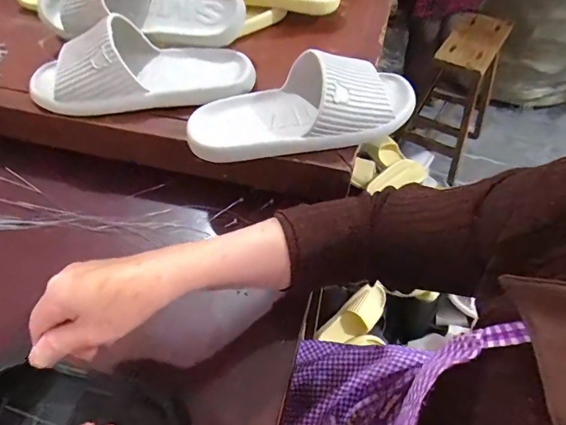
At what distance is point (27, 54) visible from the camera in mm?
577

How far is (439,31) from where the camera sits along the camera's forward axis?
1620mm

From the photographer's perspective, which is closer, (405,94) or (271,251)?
(271,251)

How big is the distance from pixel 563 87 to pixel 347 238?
6.260ft

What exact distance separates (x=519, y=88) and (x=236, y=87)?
1.727 m

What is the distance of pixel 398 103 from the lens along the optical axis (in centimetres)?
47.2

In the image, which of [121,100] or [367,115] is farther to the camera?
[121,100]

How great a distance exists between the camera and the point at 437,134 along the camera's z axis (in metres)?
1.464

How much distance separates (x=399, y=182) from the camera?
4.531 ft

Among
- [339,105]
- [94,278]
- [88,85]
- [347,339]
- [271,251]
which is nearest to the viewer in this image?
[94,278]

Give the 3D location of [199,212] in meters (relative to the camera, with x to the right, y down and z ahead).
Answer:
(-0.105, 0.000, 0.496)

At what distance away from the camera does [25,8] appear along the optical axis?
25.72 inches

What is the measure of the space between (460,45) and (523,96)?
2.584 ft

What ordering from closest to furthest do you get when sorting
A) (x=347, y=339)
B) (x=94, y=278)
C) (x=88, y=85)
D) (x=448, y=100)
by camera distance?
1. (x=94, y=278)
2. (x=88, y=85)
3. (x=347, y=339)
4. (x=448, y=100)

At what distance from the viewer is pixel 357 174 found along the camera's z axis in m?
1.379

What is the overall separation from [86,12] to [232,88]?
217 millimetres

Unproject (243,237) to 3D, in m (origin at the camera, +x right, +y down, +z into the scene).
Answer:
(-0.033, 0.021, 0.326)

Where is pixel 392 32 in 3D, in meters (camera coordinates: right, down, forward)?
(0.544, -0.894, 1.956)

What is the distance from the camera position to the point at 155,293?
0.293 meters

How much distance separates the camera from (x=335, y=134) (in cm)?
44.1

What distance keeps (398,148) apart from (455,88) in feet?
1.665

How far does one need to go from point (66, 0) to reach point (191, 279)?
0.460 m

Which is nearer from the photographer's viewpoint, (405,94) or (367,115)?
(367,115)
